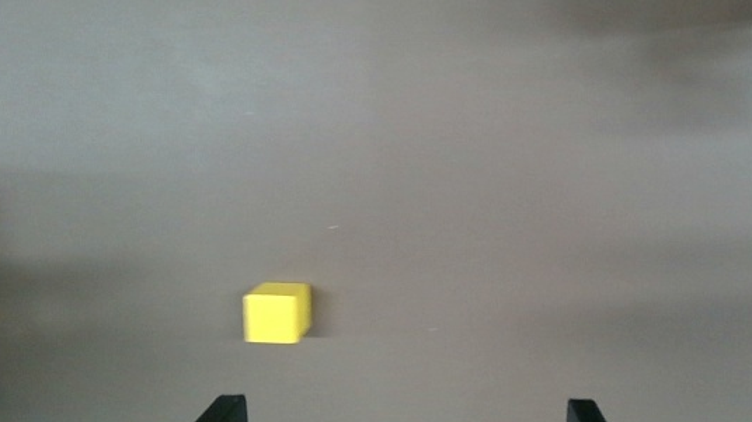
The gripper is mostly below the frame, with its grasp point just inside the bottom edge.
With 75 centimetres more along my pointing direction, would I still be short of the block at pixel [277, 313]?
No.
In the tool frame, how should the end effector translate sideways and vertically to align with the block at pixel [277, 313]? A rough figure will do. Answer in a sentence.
To line the gripper up with the block at pixel [277, 313] in its own frame, it should move 15 centimetres to the left and 8 centimetres down.
